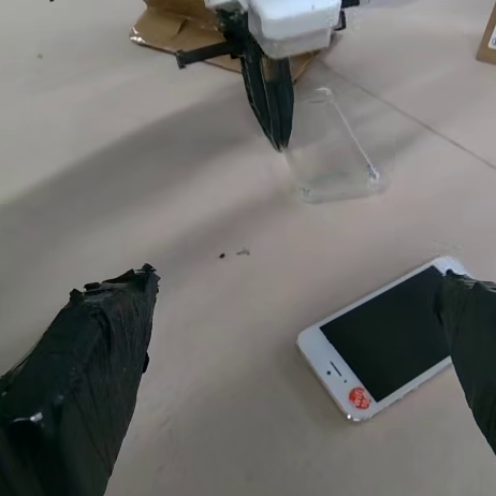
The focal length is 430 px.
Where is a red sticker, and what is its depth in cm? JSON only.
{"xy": [359, 396], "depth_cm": 20.8}
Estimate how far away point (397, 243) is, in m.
0.272
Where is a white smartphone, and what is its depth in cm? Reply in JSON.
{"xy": [373, 351], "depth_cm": 22.2}
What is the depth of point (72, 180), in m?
0.319
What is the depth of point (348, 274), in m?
0.259
